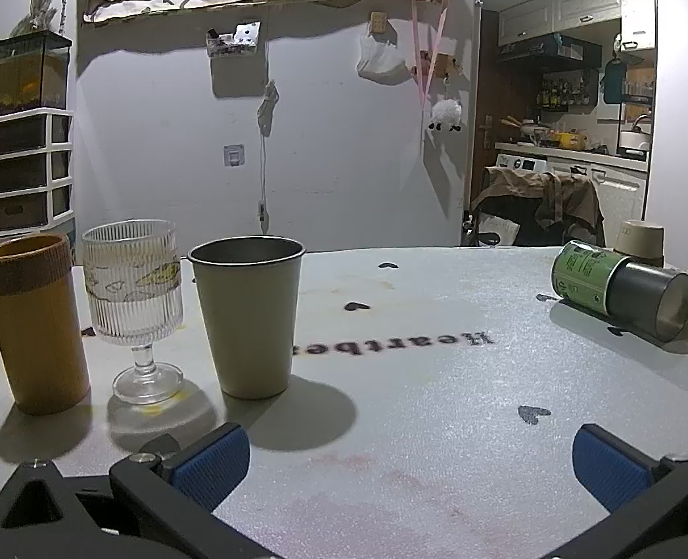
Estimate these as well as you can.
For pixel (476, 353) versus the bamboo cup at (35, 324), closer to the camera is the bamboo cup at (35, 324).
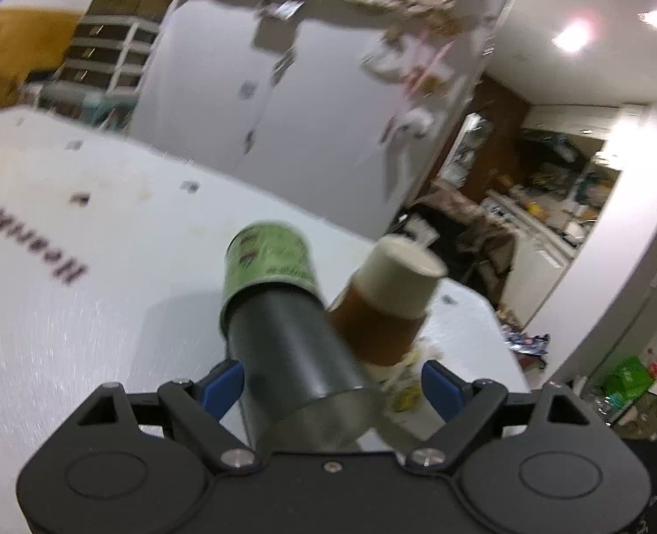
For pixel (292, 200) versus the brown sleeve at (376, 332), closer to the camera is the brown sleeve at (376, 332).
